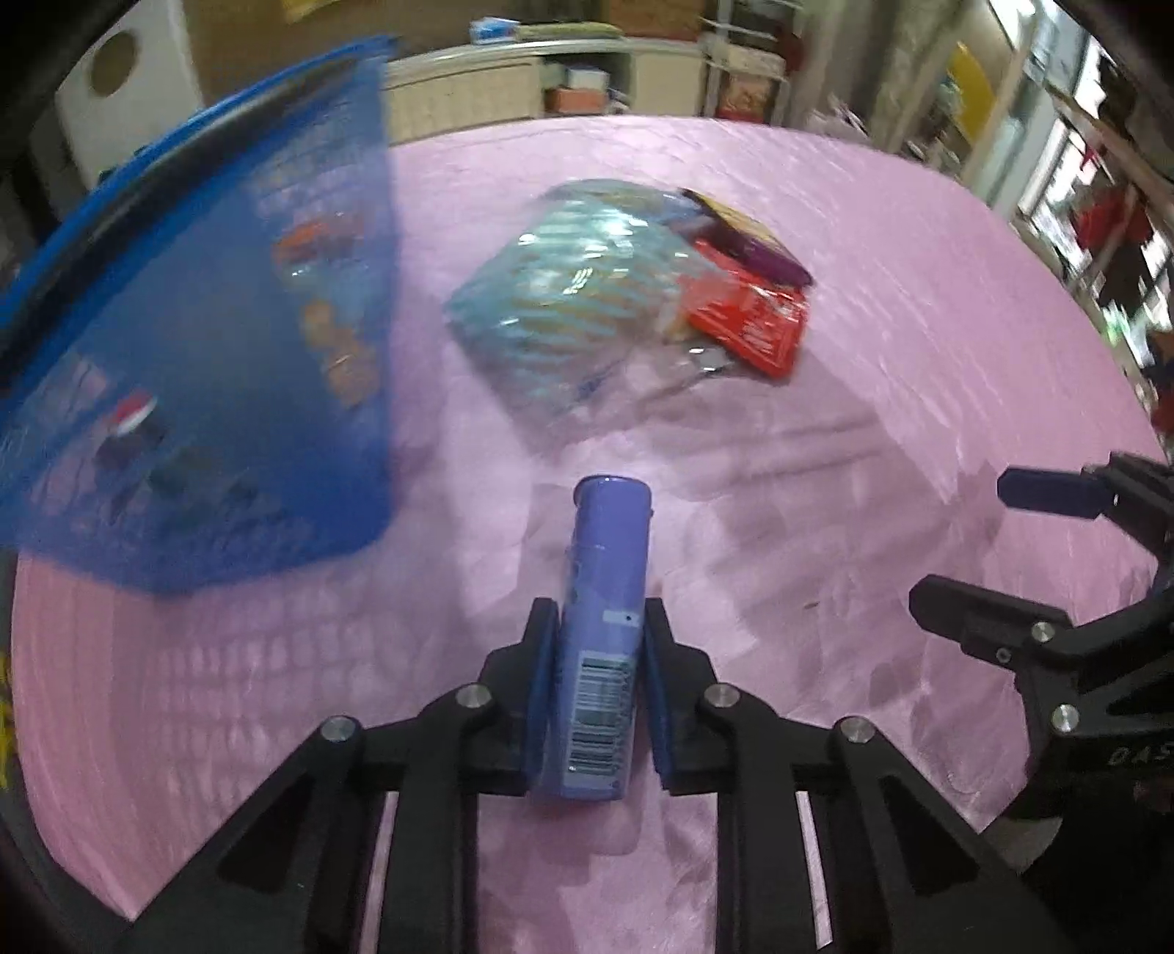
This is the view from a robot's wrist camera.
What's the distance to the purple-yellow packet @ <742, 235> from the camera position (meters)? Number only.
0.171
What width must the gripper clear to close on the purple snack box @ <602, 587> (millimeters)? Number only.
18
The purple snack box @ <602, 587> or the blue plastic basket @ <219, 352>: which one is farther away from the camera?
purple snack box
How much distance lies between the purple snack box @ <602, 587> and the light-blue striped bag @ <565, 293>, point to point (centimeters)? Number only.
9.9
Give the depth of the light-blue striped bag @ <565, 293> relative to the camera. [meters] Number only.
0.141
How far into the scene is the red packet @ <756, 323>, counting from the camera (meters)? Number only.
0.161
